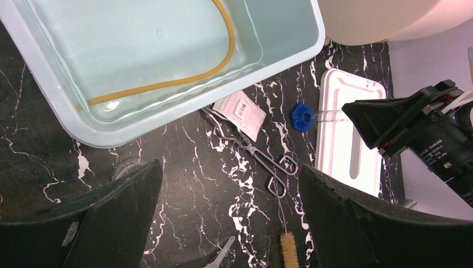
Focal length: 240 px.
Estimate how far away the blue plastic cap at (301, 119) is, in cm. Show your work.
Actual span ≈ 5.3 cm
Opposite edges: (300, 104), (302, 131)
Span in pixels = √((302 - 300)² + (131 - 104)²) = 27 px
Distance = focal length × actual span / span in pixels = 240 × 5.3 / 27 = 47.1 cm
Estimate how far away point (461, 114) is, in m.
0.268
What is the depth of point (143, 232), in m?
0.119
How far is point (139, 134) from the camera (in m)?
0.190
